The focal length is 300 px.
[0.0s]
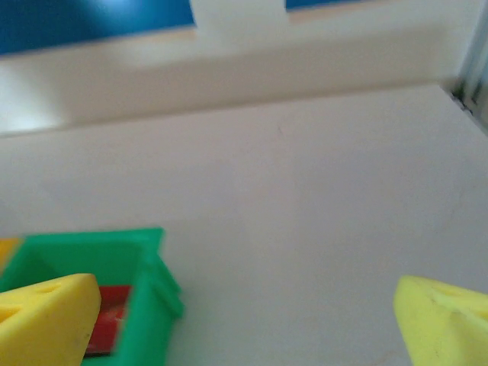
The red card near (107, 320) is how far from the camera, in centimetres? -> Approximately 24.0 centimeters.
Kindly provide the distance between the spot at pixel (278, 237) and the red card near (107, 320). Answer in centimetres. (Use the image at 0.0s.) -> Approximately 16.7 centimeters.
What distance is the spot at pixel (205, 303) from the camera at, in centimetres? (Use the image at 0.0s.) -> Approximately 26.1 centimeters.
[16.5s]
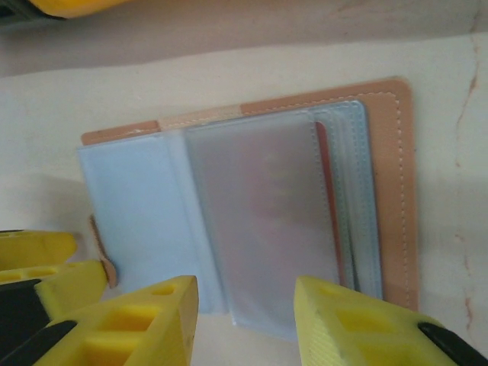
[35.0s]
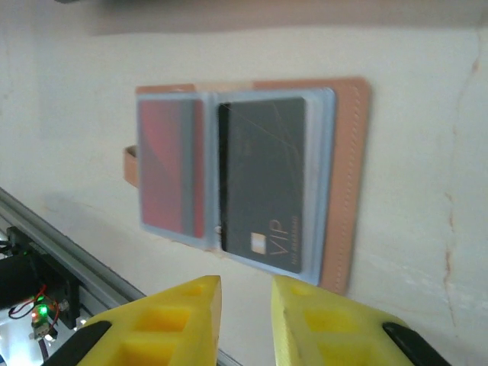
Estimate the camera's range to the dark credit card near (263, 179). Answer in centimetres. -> Approximately 15.3 centimeters.
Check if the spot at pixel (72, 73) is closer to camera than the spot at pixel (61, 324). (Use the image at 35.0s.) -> Yes.
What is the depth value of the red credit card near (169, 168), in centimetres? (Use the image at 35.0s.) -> Approximately 19.2 centimeters.
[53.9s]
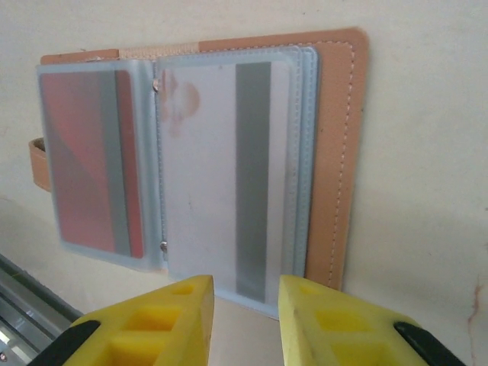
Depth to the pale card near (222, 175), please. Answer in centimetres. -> Approximately 10.9 centimeters.
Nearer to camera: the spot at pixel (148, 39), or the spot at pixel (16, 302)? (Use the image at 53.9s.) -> The spot at pixel (148, 39).
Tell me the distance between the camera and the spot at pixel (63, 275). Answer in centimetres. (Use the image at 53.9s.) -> Approximately 20.1 centimeters.
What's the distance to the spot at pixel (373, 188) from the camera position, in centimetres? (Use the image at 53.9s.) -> Approximately 9.5 centimeters.
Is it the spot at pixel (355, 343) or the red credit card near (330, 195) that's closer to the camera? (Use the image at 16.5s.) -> The spot at pixel (355, 343).
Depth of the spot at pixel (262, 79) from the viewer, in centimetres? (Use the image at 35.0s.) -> Approximately 15.7 centimeters.
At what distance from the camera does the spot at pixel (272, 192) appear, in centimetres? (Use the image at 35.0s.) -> Approximately 15.1 centimeters.
